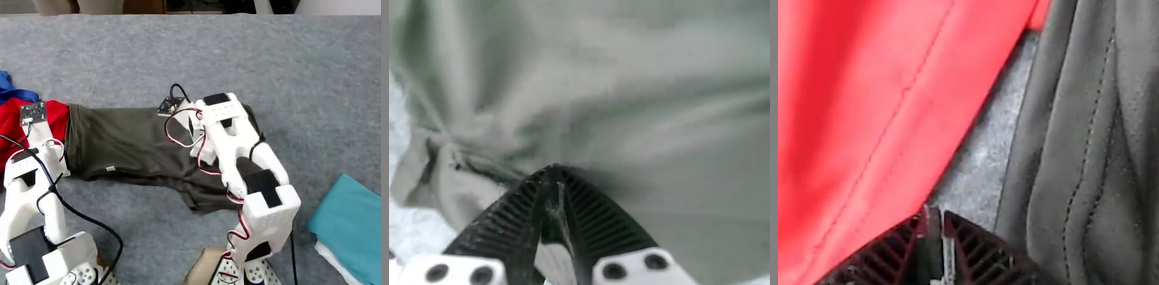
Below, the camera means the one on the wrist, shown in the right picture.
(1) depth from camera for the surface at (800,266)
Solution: 12.3 centimetres
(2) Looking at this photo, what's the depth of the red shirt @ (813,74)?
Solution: 10.6 centimetres
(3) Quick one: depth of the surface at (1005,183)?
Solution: 12.7 centimetres
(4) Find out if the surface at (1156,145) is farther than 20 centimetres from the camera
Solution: No
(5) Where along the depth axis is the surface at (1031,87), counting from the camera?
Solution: 12.3 centimetres
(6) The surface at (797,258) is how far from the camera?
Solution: 12.3 centimetres
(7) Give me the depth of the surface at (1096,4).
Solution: 11.9 centimetres
